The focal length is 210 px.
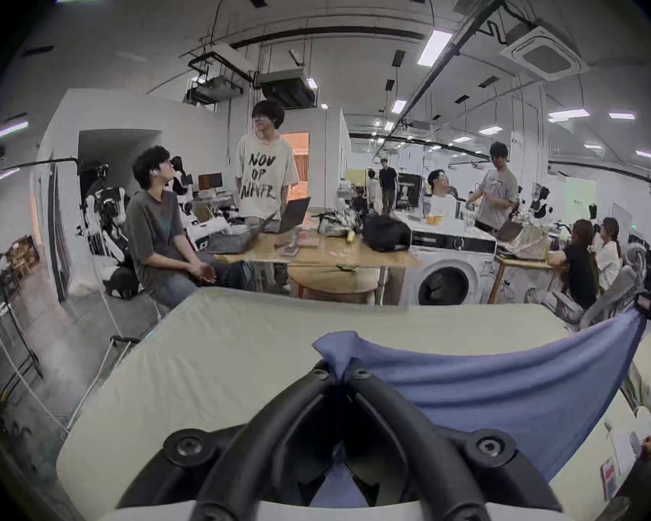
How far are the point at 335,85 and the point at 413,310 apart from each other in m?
7.962

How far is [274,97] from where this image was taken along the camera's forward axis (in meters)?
4.035

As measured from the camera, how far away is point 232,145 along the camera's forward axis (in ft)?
15.902

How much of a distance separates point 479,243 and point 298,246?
3.386 feet

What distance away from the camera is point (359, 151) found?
6897 millimetres

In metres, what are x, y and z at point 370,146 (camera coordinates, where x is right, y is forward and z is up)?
(1.579, 6.795, 4.110)

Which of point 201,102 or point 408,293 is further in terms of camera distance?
point 201,102

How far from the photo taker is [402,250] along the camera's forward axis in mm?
1090

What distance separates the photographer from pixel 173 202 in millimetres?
1113

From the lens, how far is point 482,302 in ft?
3.825

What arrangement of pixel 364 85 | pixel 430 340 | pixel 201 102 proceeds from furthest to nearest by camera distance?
1. pixel 364 85
2. pixel 201 102
3. pixel 430 340

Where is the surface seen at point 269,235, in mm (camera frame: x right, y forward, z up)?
(-330, 1216, 149)

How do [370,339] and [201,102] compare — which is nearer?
[370,339]

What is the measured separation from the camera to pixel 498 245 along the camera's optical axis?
1.125 metres

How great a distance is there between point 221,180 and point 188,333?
205.24 inches

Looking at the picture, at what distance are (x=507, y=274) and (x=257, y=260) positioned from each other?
3.386 meters

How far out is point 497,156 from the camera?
4.911ft

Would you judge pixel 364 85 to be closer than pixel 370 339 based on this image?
No

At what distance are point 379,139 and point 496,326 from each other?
766.5cm

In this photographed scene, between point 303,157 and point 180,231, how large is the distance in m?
5.136

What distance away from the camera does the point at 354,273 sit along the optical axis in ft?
4.969

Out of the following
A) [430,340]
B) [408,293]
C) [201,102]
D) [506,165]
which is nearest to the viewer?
[430,340]

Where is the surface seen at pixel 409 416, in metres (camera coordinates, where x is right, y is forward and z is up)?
(0.030, 0.059, -0.057)
